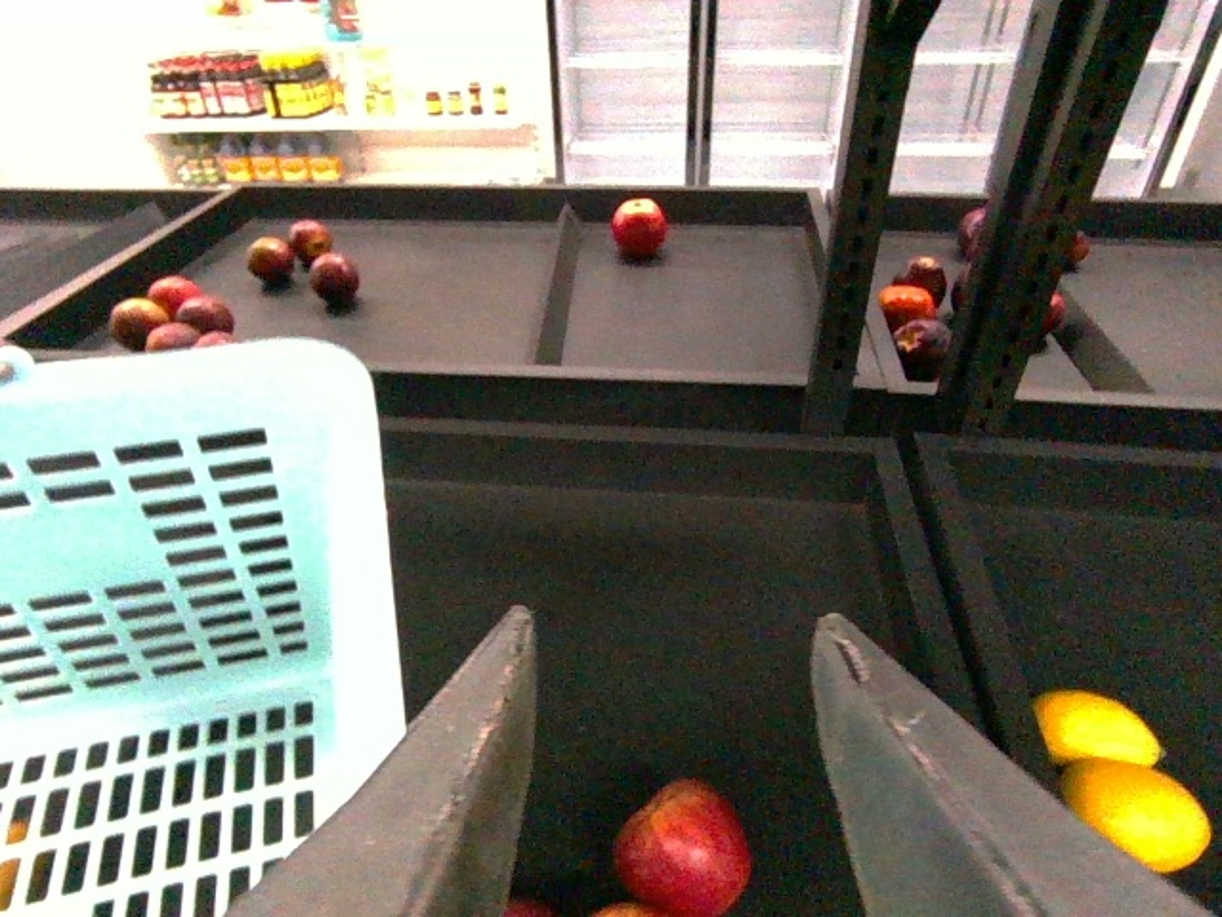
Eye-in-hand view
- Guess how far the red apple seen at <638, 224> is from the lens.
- About 133.9 cm from the camera.
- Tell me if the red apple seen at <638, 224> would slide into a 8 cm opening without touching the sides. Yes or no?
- No.
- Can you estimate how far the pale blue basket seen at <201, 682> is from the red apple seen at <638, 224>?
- roughly 112.2 cm
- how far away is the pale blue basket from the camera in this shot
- It's roughly 39.2 cm from the lens.
